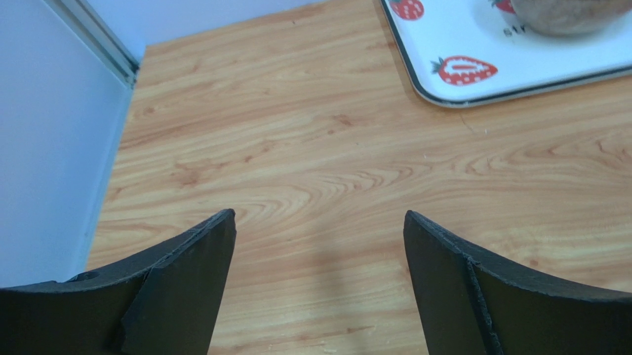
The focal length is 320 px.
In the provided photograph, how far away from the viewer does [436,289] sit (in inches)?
4.20

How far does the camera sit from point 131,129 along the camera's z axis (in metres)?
0.420

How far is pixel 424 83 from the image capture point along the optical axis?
0.346m

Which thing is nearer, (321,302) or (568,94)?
(321,302)

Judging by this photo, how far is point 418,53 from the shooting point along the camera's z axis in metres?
0.379

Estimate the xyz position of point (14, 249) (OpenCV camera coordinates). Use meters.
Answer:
(-0.296, 0.067, 0.307)

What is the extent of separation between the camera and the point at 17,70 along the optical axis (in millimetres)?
354

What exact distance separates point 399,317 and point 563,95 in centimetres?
27.4

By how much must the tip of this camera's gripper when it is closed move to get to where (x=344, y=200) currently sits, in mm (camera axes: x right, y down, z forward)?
(24, 0, 159)

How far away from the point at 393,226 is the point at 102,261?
29.4cm

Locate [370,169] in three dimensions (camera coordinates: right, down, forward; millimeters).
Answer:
(50, -10, 319)

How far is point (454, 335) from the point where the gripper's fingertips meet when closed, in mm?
74

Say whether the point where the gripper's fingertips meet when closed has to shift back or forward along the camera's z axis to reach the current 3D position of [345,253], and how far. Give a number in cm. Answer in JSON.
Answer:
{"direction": "forward", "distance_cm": 13.3}

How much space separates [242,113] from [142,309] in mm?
346

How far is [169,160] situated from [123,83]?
0.235 metres

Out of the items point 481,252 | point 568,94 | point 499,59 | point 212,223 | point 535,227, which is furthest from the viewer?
point 499,59

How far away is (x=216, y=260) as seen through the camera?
0.122m

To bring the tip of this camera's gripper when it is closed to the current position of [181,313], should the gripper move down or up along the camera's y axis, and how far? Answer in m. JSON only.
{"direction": "down", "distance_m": 0.020}

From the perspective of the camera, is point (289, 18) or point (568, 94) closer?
point (568, 94)

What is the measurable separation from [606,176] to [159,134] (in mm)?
472

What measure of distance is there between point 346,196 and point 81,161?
0.344 metres

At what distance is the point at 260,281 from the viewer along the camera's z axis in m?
0.284

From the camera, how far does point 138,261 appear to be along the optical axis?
0.086 m

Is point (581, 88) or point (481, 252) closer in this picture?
point (481, 252)

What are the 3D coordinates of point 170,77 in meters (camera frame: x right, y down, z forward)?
(-0.217, -0.149, 0.461)

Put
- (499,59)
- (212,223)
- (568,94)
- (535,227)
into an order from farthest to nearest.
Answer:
(499,59) > (568,94) > (535,227) > (212,223)

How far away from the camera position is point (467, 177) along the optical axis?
295mm
